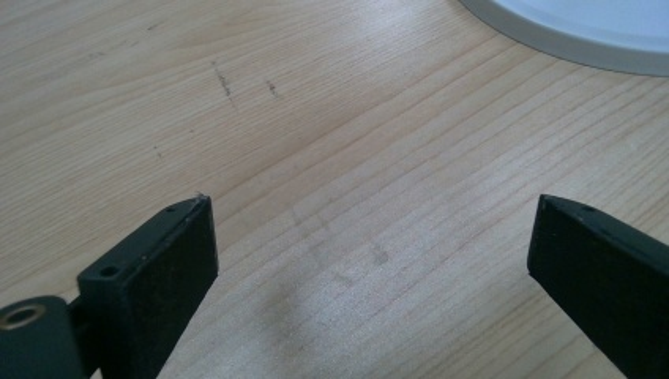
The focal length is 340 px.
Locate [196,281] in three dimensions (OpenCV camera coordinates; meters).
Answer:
(-0.033, 0.023, 0.083)

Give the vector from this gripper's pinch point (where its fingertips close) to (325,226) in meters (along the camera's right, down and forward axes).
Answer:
(-0.013, 0.008, 0.022)

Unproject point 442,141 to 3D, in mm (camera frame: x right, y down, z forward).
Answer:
(47, -20, 146)

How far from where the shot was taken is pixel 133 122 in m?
0.171

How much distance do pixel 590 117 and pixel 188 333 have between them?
0.597ft

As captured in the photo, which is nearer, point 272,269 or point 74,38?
point 272,269

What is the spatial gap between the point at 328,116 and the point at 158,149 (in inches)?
3.25

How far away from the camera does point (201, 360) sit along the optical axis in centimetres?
11.7

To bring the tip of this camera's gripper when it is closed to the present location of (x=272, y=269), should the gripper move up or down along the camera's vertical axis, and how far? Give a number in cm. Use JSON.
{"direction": "down", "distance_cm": 2.4}

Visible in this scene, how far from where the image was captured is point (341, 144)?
0.496 feet

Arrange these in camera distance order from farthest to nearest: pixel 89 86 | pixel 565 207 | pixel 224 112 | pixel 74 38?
1. pixel 74 38
2. pixel 89 86
3. pixel 224 112
4. pixel 565 207

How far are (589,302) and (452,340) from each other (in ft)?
0.159

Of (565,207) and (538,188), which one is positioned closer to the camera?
(565,207)

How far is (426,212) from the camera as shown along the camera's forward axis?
0.435ft

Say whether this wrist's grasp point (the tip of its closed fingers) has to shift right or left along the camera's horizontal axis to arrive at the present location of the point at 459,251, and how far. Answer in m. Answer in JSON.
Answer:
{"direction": "right", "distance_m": 0.036}

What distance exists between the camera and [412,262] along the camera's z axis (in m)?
0.124

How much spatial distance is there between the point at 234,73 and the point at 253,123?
0.037 m

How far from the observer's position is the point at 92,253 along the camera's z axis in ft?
0.460

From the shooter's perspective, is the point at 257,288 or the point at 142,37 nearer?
the point at 257,288

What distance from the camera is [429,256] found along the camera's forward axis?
125 millimetres

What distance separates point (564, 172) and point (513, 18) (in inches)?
3.19

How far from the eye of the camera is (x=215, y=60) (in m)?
0.185

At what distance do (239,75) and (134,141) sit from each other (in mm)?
61

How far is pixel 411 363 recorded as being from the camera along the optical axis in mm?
110

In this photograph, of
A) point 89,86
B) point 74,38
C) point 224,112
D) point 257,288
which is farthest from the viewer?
point 74,38

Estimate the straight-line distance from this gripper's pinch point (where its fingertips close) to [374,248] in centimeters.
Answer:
2.3

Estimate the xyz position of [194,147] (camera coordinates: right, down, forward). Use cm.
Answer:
(-6.5, -1.9, 16.0)
